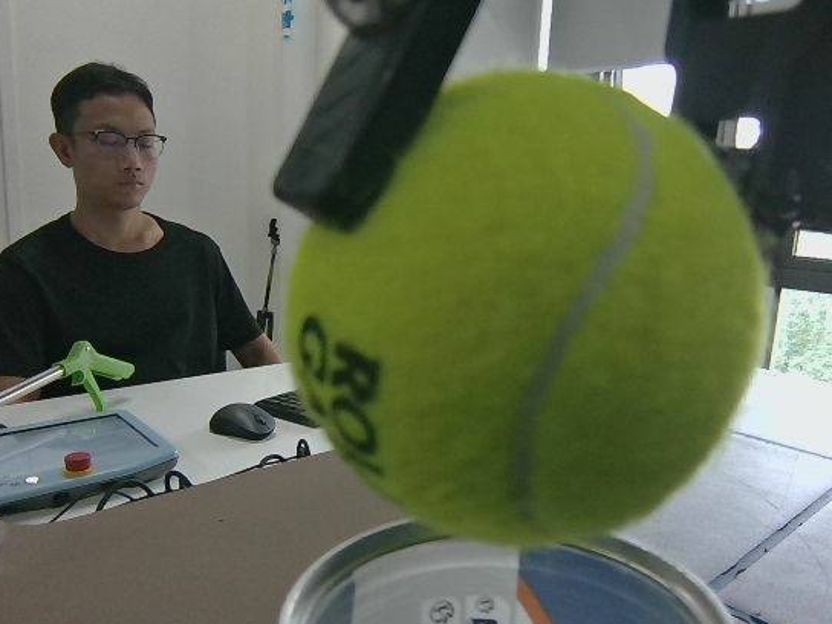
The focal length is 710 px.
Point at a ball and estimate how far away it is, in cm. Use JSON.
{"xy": [526, 302], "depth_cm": 8.2}
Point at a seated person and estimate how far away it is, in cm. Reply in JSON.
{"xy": [106, 280], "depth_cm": 138.7}
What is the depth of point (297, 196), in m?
0.090
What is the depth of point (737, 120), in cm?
12.9
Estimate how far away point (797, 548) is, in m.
0.605
